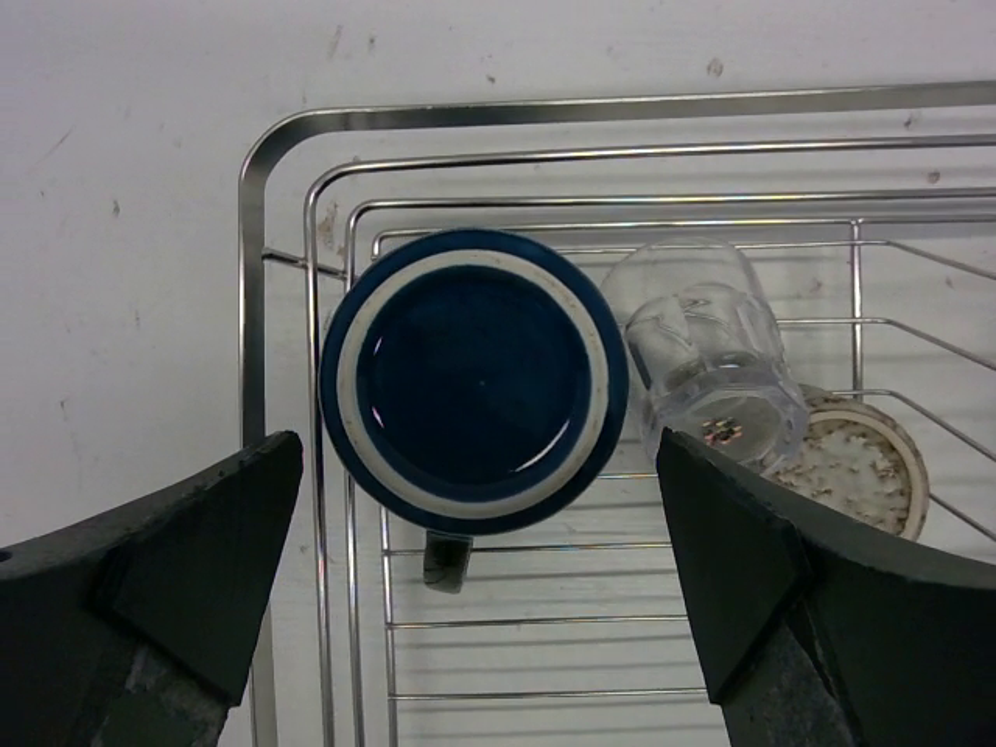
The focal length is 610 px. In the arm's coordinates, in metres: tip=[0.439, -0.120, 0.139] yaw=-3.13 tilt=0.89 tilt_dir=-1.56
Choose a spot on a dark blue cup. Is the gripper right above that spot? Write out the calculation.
Dark blue cup: at (475, 380)
Where the gripper would land: (475, 473)
Gap right in the picture ≈ -0.001 m
Gap up in the picture ≈ 0.024 m
Picture right, in the arm's axes = (cos(yaw), sin(yaw)) = (cos(-3.13), sin(-3.13)) = (-1.000, -0.012)
Picture up, in the arm's axes = (-sin(yaw), cos(yaw)) = (0.012, -1.000)
Move = gap right × picture right + gap up × picture up = -0.001 × (-1.000, -0.012) + 0.024 × (0.012, -1.000) = (0.001, -0.024) m
Goal = tip + move = (0.439, -0.120) + (0.001, -0.024) = (0.440, -0.144) m
Length of the move = √(0.001² + (-0.024)²) = 0.024 m
Lined up (within 0.02 m)? 0.024 ≥ 0.02, so no
